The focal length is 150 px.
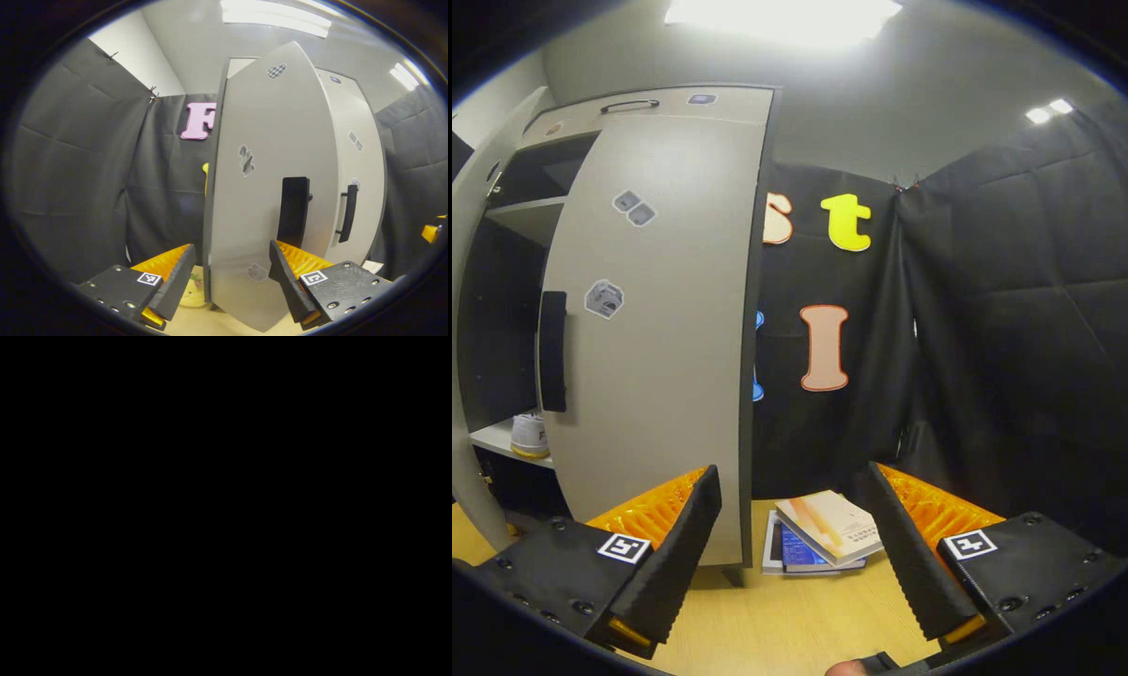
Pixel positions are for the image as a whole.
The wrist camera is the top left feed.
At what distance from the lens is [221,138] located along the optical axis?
347 mm

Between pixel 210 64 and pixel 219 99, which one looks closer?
pixel 219 99

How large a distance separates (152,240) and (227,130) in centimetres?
92.5

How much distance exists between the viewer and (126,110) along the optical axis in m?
0.808

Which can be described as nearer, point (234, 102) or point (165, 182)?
point (234, 102)

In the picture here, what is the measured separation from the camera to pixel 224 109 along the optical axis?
0.361 metres

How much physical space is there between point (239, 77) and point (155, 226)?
3.202ft

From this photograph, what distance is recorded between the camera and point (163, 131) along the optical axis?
3.156ft

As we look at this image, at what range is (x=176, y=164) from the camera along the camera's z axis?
2.971ft

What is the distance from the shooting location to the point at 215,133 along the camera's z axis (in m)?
0.353

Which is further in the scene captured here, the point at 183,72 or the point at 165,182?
the point at 183,72

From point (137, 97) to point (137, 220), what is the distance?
1.011 m

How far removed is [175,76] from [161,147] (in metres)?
2.125

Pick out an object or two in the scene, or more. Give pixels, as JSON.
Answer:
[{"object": "pale cabinet doors", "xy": [277, 154]}]

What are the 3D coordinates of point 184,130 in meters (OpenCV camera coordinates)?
(-0.273, -0.289, 0.962)

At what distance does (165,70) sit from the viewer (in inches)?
69.58

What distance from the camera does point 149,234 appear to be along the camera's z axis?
79.9 centimetres

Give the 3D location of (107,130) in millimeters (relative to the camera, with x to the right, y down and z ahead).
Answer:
(-706, -260, 670)
